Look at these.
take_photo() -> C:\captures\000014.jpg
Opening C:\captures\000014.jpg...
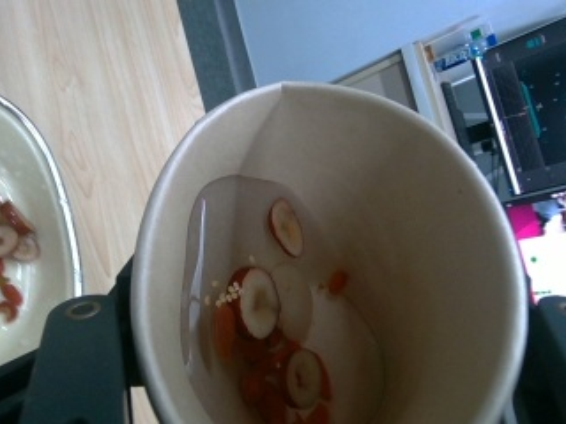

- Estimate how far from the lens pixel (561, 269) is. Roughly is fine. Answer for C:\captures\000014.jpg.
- 5 feet
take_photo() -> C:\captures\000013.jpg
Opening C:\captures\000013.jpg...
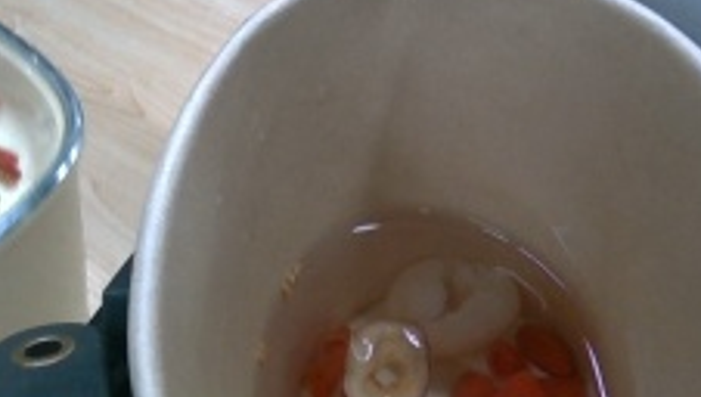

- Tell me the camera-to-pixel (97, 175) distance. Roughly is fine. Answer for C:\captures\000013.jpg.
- 1 foot
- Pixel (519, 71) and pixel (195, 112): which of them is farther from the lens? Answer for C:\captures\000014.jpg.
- pixel (519, 71)
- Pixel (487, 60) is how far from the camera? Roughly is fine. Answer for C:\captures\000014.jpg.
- 5 feet
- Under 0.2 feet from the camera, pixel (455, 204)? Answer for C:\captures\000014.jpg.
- no
